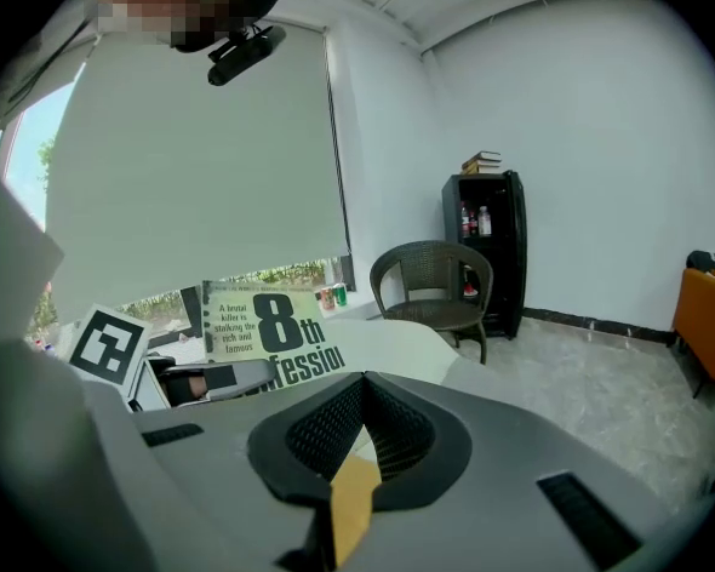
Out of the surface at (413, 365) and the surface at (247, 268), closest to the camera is the surface at (413, 365).
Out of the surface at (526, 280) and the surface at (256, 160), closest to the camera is the surface at (256, 160).
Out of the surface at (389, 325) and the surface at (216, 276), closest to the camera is the surface at (389, 325).
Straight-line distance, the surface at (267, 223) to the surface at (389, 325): 0.796 m.
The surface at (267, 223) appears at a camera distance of 0.874 m.
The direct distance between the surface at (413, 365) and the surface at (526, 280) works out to 1.476 m.
